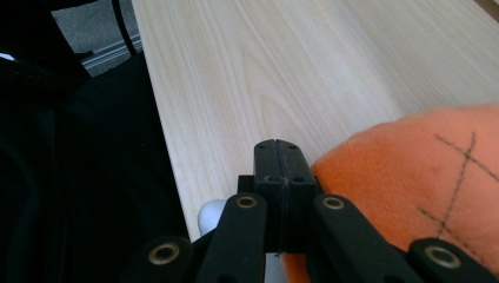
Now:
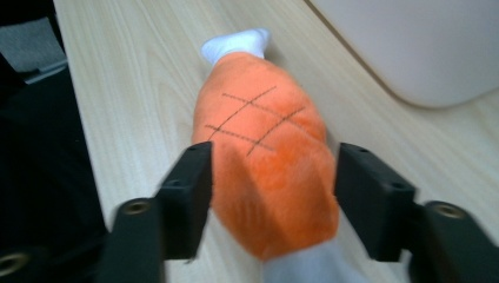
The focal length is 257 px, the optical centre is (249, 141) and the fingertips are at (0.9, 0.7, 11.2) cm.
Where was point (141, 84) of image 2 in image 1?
[237, 95]
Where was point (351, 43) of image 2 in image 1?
out of view
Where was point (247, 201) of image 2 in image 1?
out of view
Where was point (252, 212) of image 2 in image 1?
out of view
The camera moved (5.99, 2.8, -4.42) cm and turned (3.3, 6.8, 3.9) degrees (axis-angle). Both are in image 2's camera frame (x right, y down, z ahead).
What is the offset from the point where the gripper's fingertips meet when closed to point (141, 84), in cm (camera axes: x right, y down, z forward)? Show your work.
In image 1: (237, 95)
Lens distortion: small
Without the rotation = (237, 95) rotated by (-3.3, -6.8, -3.9) degrees = (204, 112)
Disparity in x = 204 − 141 = 63 px
Pixels from centre = 204 − 249 = -45 px
Depth = (focal length × move right − pixels from centre × move ahead) / disparity = (257 × 5.99 − (-45) × (-4.42)) / 63 = (1539.43 − 198.9) / 63 = 1340.53 / 63 = 21.3 cm
Right of the camera = (x − centre x) × depth / focal length = (141 − 249) × 21.3 / 257 = -9.0 cm
Down from the camera = (y − centre y) × depth / focal length = (84 − 141) × 21.3 / 257 = -4.7 cm
From the fingertips = (right, down, depth) − fingertips = (-9.0, -4.7, 21.3) − (0.9, 0.7, 11.2) = (-9.9, -5.4, 10.1) cm
Between the fingers? no
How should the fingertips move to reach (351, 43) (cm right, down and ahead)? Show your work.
In image 1: out of view, so can't triangulate
Estimated depth ≈ 20.3 cm
Right of the camera = (x − centre x) × depth / focal length = (351 − 249) × 20.3 / 257 = 8.1 cm
Down from the camera = (y − centre y) × depth / focal length = (43 − 141) × 20.3 / 257 = -7.7 cm
From the fingertips = (right, down, depth) − fingertips = (8.1, -7.7, 20.3) − (0.9, 0.7, 11.2) = (7.2, -8.4, 9.1) cm
Between the fingers? no
